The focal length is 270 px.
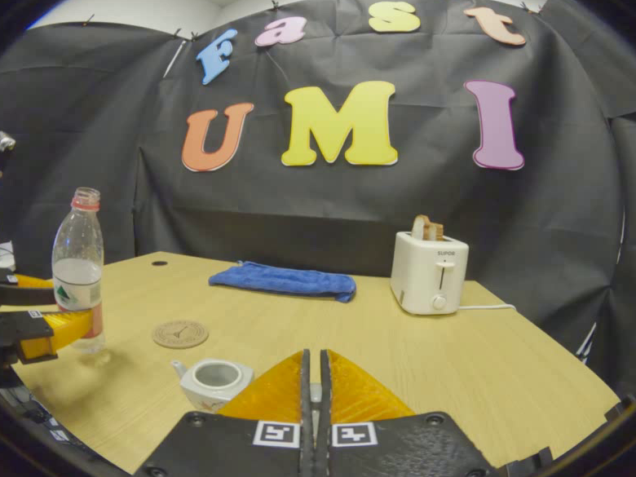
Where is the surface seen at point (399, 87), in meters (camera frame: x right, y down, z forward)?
(0.244, -0.514, 0.625)

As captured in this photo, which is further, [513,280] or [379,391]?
[513,280]

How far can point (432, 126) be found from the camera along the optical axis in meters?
0.601

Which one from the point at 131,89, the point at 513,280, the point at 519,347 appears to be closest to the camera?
the point at 519,347

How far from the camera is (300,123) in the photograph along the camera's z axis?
2.482 feet

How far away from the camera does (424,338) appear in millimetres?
382

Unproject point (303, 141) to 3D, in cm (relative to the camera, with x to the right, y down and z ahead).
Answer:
(-4.5, -34.5, 75.9)

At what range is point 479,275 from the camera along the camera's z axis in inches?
25.17

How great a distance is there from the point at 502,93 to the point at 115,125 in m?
1.449

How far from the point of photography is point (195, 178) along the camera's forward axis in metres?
0.883

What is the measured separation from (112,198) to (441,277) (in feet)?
3.980

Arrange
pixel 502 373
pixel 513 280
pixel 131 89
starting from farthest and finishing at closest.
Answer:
pixel 131 89
pixel 513 280
pixel 502 373

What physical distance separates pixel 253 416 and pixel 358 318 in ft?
1.395

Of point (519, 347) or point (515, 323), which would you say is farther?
point (515, 323)

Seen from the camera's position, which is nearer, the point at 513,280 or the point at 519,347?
the point at 519,347

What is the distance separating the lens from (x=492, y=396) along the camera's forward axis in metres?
0.200

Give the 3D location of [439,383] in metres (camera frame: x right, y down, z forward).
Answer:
(0.152, 0.208, 0.252)

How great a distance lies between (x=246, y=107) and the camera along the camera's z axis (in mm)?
829

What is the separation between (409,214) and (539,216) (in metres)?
0.389

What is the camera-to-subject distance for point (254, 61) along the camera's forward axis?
0.808 m

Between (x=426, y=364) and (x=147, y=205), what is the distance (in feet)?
3.853

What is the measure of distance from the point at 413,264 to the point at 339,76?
2.317ft

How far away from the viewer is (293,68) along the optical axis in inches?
29.58
